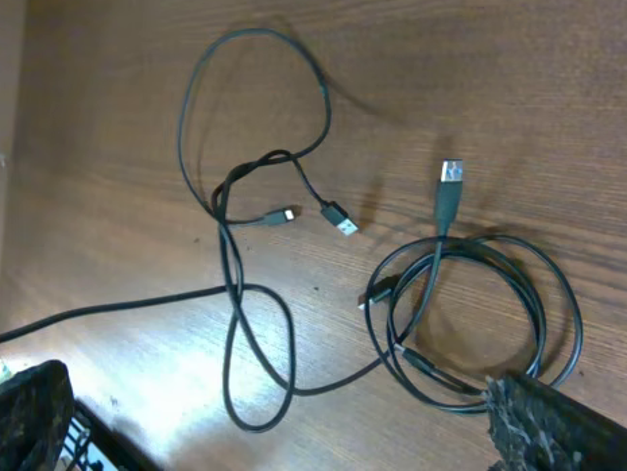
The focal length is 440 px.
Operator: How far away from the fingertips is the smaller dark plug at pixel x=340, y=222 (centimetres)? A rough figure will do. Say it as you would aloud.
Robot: Twenty-six centimetres
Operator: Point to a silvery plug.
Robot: x=449, y=174
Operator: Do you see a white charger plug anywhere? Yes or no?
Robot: No
